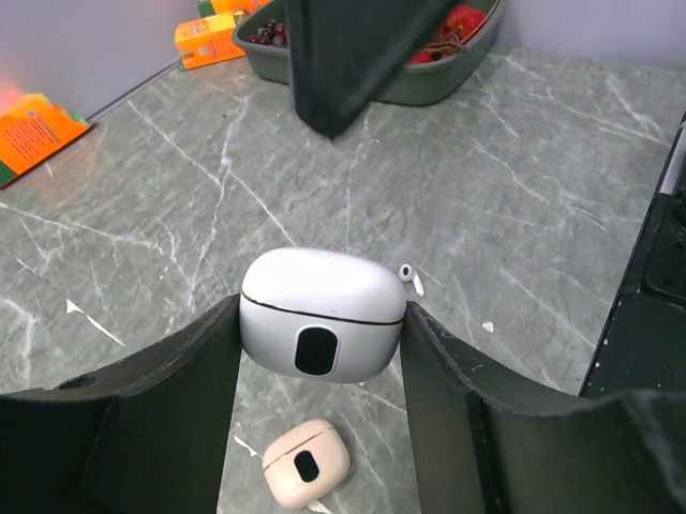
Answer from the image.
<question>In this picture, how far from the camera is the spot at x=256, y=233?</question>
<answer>As far as I can tell, the spot at x=256, y=233 is 0.428 metres from the camera.</answer>
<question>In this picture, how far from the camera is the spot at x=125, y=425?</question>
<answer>As far as I can tell, the spot at x=125, y=425 is 0.066 metres from the camera.</answer>
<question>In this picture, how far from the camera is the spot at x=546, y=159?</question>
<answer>As far as I can tell, the spot at x=546, y=159 is 0.432 metres from the camera.</answer>
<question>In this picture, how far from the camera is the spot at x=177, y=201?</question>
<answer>As far as I can tell, the spot at x=177, y=201 is 0.480 metres from the camera.</answer>
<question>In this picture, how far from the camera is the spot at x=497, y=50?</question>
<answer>As far as I can tell, the spot at x=497, y=50 is 0.581 metres from the camera.</answer>
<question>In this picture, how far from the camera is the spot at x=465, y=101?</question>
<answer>As far as I can tell, the spot at x=465, y=101 is 0.517 metres from the camera.</answer>
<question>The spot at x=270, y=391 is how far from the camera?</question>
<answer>Relative to the camera, the spot at x=270, y=391 sits at a depth of 0.321 metres.</answer>
